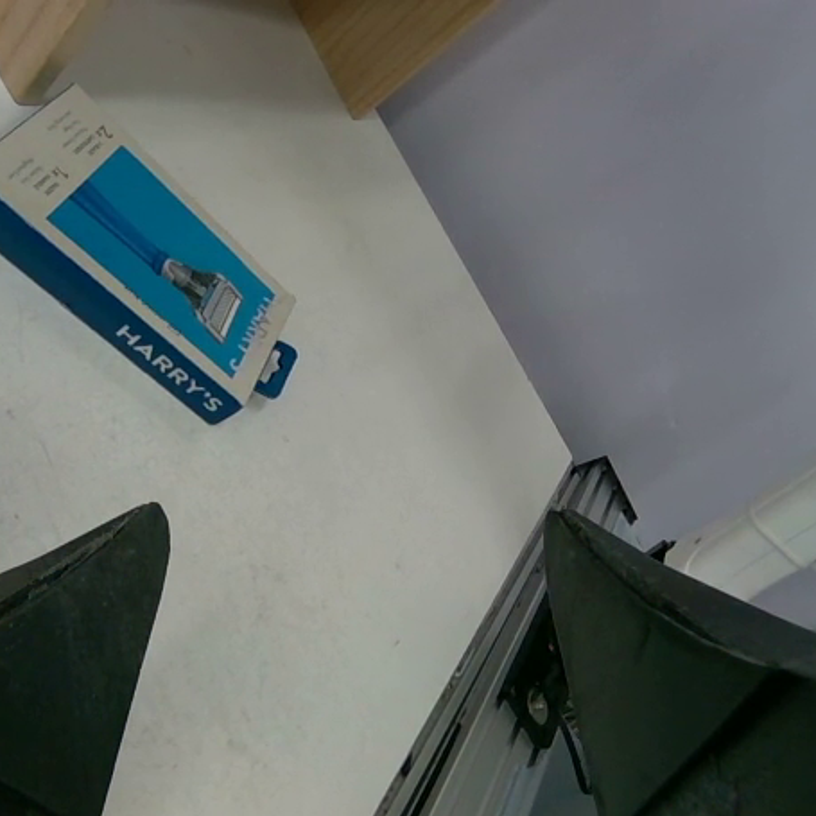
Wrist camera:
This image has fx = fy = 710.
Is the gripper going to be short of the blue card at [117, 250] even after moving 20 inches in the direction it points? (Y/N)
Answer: N
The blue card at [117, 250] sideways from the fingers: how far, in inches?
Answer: left by 5.8 inches
